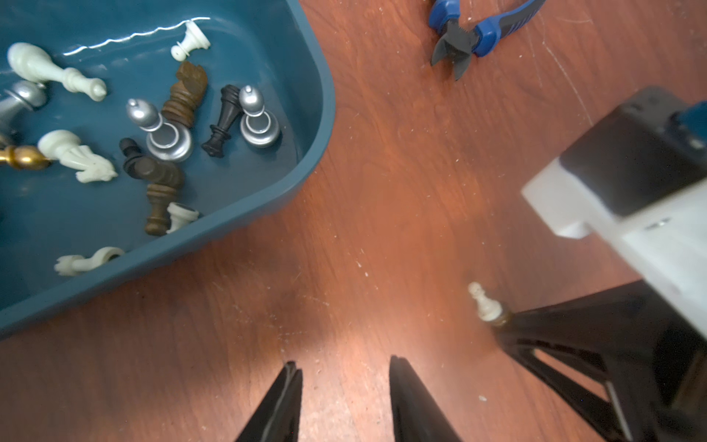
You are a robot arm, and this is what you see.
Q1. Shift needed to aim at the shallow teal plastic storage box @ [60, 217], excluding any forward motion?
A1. Left 6.8 inches; up 1.0 inches.

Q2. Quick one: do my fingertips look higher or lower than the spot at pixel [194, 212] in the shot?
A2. Lower.

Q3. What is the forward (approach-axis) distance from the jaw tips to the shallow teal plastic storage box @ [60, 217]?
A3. Around 2.8 inches.

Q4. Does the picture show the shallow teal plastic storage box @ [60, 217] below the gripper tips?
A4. No.

